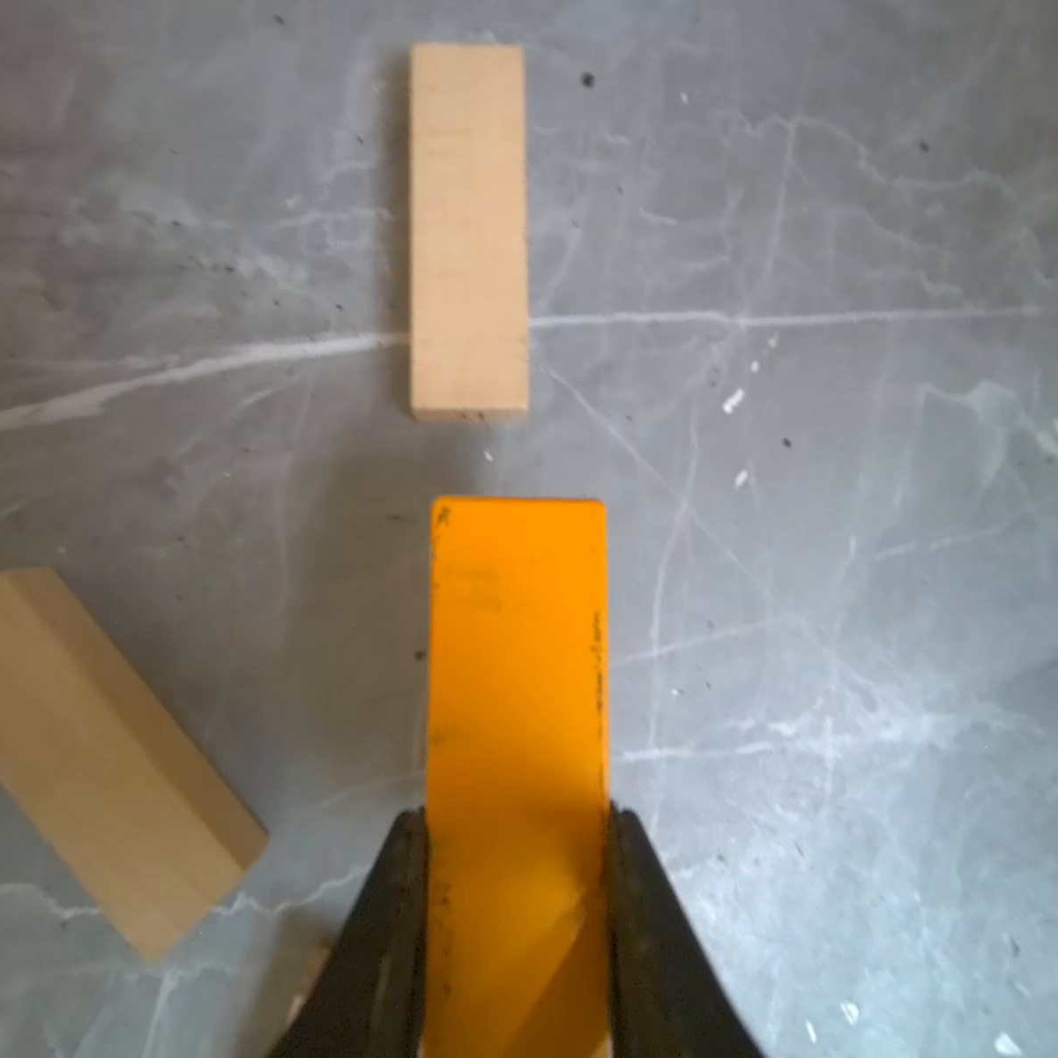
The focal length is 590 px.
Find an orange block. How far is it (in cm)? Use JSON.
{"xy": [518, 677], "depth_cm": 8.7}
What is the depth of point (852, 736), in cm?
13.3
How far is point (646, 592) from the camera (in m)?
0.133
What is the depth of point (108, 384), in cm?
13.3
